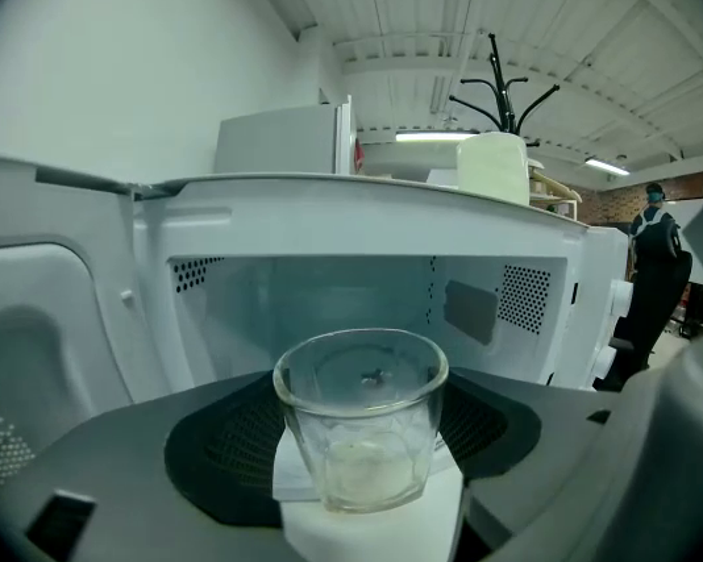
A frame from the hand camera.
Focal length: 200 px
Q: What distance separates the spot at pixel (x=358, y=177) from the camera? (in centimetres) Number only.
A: 7.7
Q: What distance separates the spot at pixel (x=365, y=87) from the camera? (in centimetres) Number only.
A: 186.4
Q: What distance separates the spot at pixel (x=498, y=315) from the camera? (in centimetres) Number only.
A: 20.5
